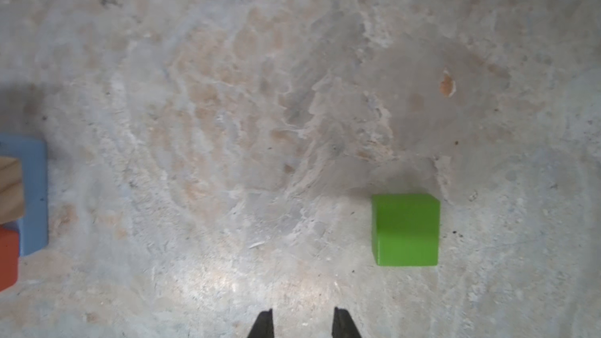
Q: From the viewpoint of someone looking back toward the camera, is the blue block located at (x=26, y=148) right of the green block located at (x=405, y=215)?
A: yes
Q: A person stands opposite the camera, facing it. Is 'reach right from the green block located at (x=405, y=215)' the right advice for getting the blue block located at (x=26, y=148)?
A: yes
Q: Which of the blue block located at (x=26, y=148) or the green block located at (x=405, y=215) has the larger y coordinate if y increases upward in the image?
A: the blue block
